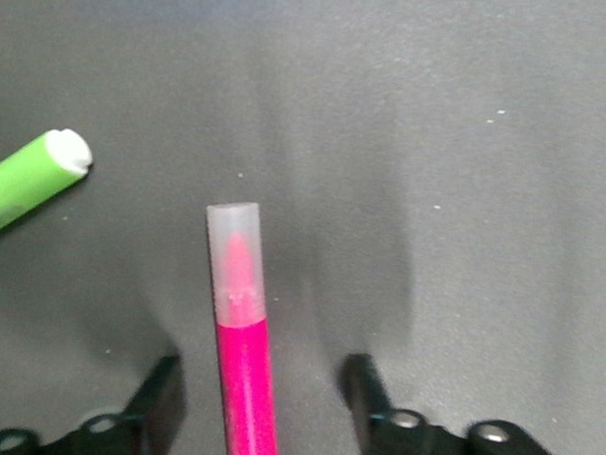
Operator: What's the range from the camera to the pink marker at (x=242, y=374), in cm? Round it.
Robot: 14 cm
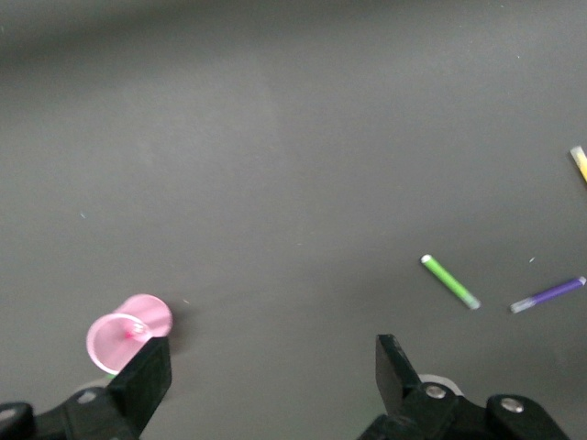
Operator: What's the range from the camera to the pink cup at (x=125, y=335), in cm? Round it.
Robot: 54 cm
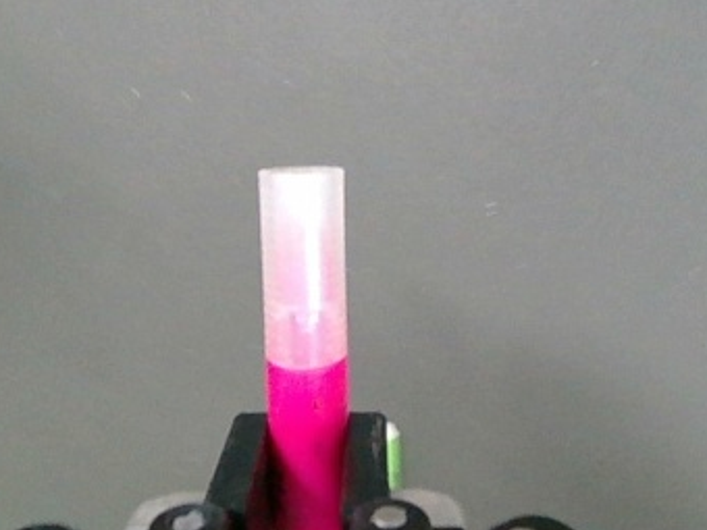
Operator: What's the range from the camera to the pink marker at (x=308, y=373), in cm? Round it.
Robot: 14 cm
